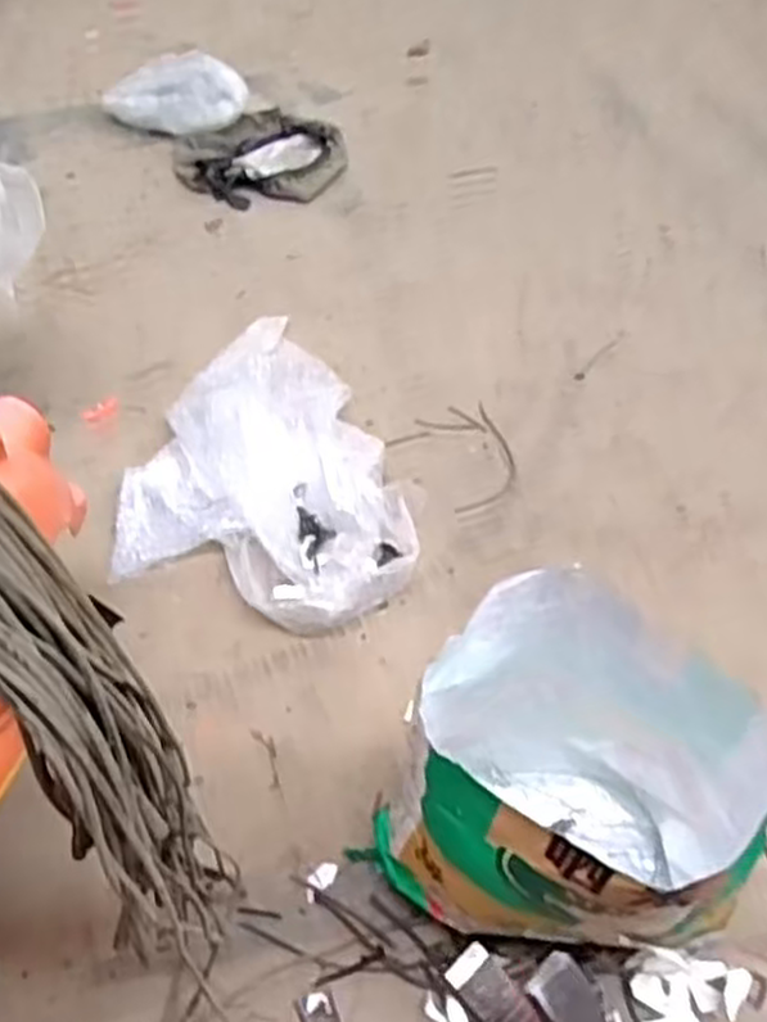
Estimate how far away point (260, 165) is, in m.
1.684
